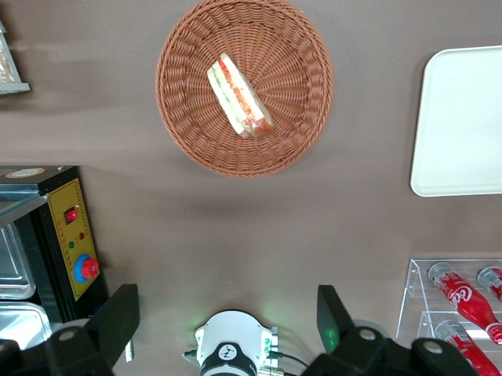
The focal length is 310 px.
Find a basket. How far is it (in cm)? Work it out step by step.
Pixel: (189, 126)
Opposite edges: (155, 88), (332, 88)
Size in the image = 332 − 155 = 177 px
Physical size ≈ 29.2 cm
Depth = focal length × physical size ÷ size in the image = 310 × 29.2 ÷ 177 = 51.1 cm
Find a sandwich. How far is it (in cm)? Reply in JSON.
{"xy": [237, 95], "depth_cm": 46.5}
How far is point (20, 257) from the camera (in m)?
0.556
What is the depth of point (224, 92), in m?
0.479
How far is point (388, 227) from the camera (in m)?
0.636
